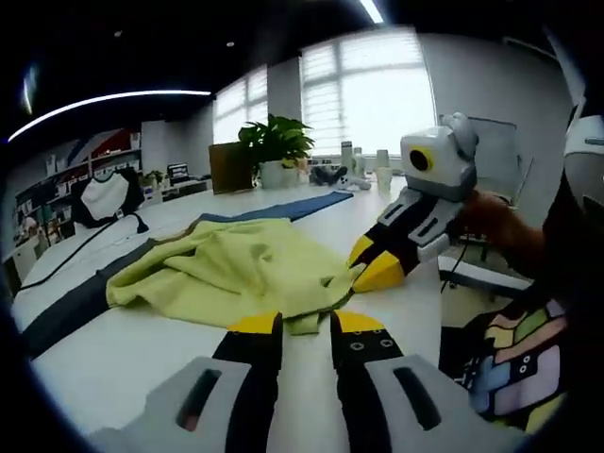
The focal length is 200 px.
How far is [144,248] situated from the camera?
0.271 metres

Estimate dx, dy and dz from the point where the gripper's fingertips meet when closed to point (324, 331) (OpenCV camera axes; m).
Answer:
(0.014, 0.028, 0.005)

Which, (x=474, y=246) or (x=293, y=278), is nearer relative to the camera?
(x=293, y=278)

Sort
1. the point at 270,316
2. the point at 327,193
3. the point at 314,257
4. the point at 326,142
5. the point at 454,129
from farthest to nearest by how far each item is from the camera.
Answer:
the point at 326,142
the point at 327,193
the point at 314,257
the point at 454,129
the point at 270,316

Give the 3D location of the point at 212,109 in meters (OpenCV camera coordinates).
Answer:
(-2.141, -2.538, 3.512)

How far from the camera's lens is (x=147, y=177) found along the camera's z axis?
7.146ft

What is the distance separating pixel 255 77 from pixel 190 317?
12.531ft

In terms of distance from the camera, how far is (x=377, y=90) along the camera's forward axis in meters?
1.879

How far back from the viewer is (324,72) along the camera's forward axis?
6.963 ft

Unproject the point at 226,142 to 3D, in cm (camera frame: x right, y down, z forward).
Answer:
(-168.8, -166.7, 354.9)

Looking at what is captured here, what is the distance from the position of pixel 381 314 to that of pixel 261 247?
132mm

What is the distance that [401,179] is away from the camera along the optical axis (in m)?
1.089

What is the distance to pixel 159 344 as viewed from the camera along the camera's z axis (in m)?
0.100

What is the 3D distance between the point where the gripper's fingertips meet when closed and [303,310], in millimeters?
19

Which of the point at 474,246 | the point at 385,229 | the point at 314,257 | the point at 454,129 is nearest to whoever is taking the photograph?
the point at 454,129

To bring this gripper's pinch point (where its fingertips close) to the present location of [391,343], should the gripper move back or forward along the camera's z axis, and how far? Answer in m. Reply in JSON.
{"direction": "back", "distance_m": 0.054}

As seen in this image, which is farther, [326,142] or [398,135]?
[326,142]

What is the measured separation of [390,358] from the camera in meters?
0.060

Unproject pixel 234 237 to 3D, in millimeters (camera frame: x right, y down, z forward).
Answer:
(-79, 14, 200)

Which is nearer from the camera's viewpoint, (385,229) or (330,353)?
(330,353)

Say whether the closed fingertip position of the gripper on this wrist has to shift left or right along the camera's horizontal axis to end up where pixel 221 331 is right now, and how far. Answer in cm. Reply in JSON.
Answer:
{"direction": "left", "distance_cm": 6.5}

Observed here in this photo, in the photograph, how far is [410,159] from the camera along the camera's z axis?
0.171 metres

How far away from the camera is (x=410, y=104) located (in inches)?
68.41

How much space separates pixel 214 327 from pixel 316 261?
0.128 metres

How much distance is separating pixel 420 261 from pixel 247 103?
12.422 feet

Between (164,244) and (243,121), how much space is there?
356.4cm

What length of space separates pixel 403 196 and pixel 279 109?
299.7 centimetres
